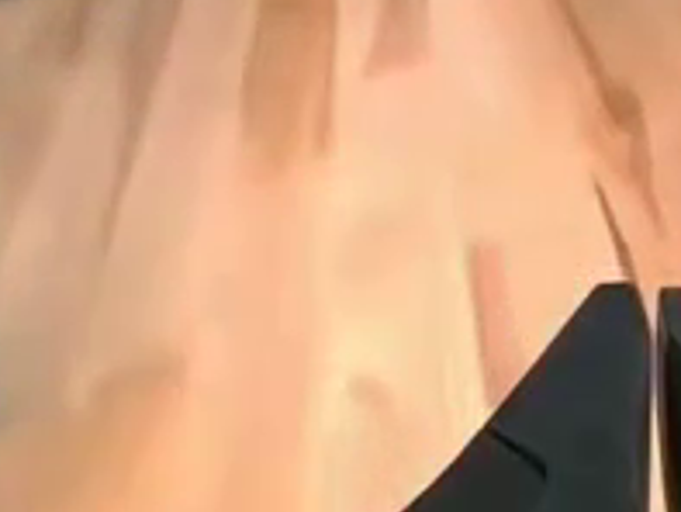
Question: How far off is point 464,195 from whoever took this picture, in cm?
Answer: 36.7 centimeters

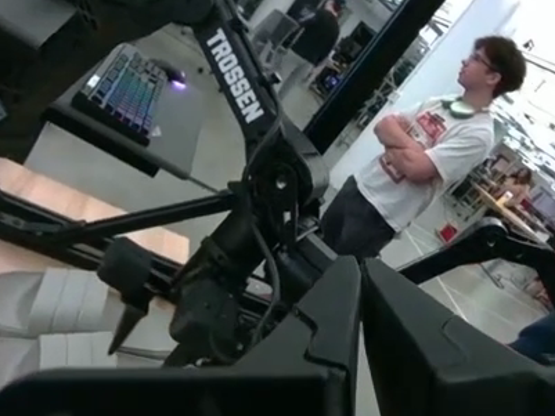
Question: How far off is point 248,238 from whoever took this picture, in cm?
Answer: 42.3 centimeters

